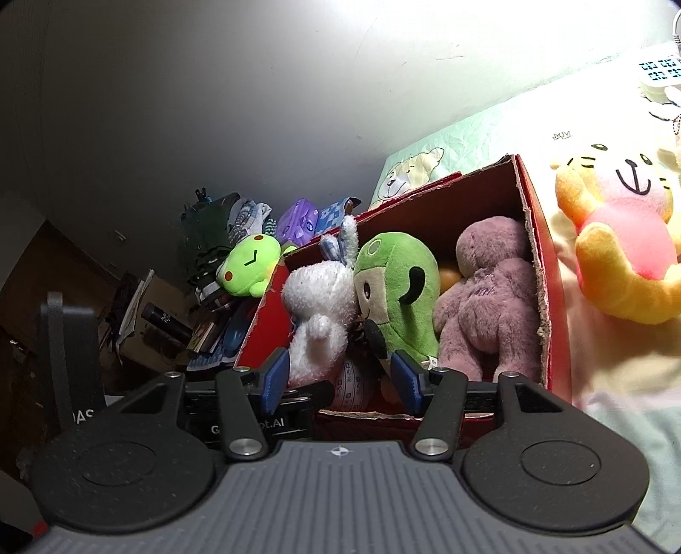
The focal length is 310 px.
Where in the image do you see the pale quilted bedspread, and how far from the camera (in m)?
[468,145], 0.502 m

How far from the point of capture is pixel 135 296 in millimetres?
1134

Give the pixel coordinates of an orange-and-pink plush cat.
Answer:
(622, 239)

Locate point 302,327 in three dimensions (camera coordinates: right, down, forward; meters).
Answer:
(-0.034, 0.044, 0.278)

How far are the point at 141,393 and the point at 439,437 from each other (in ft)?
0.252

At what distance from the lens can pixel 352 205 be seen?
752 mm

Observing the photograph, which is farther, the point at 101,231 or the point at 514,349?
the point at 101,231

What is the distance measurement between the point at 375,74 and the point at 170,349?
3.839 ft

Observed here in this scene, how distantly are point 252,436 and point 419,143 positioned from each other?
0.691 metres

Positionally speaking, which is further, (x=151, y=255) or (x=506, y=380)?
(x=151, y=255)

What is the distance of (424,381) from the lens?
9.8 cm

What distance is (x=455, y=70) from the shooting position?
19.54 inches

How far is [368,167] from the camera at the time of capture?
2.487ft

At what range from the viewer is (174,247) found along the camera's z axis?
1.401 metres

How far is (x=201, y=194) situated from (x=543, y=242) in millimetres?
1042

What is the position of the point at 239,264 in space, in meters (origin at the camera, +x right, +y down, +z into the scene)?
(-0.192, -0.024, 0.581)

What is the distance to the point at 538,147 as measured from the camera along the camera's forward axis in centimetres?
37.2

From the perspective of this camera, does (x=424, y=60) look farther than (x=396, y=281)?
Yes

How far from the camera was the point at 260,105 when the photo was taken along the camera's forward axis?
2.243 ft
